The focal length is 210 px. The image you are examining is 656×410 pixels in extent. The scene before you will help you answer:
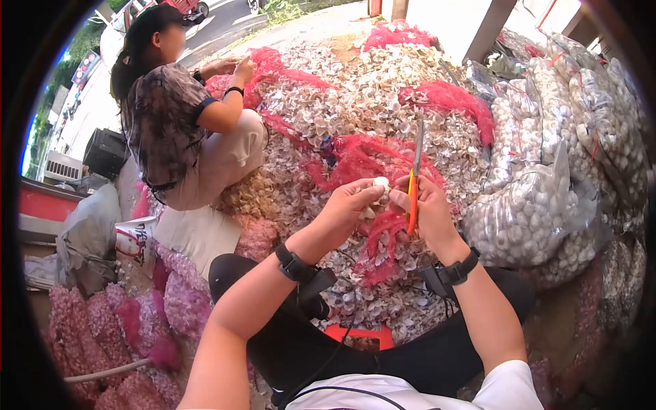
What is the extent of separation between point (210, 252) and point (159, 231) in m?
0.350

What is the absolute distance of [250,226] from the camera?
0.765 meters

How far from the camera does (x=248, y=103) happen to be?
86.0 cm

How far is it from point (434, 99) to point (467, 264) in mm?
864

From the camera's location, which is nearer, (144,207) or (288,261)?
(288,261)

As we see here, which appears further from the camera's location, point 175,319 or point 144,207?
point 144,207

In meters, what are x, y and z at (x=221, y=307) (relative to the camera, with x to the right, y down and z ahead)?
(-0.197, 0.149, 0.287)

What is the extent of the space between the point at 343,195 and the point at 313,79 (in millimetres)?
815

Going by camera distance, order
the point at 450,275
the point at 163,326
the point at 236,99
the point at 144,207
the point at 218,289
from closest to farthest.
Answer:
the point at 450,275 < the point at 218,289 < the point at 236,99 < the point at 163,326 < the point at 144,207

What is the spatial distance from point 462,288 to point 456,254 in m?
0.064

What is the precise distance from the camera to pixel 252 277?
302 mm

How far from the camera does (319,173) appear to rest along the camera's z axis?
2.488ft

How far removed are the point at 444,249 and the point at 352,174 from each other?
0.516 metres

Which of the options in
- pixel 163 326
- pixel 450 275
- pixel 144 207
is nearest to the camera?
pixel 450 275

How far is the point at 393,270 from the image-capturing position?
29.48 inches

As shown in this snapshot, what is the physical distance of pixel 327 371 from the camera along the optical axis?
1.211ft

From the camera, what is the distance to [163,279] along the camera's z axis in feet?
2.552

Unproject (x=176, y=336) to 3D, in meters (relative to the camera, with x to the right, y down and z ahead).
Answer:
(-0.892, 0.645, 0.752)

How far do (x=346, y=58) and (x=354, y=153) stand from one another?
74.0cm

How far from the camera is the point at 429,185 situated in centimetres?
32.5

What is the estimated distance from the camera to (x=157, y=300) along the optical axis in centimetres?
72.2

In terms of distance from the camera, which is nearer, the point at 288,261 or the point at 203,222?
the point at 288,261

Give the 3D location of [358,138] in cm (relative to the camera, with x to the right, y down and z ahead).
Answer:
(6.6, -28.2, 70.9)
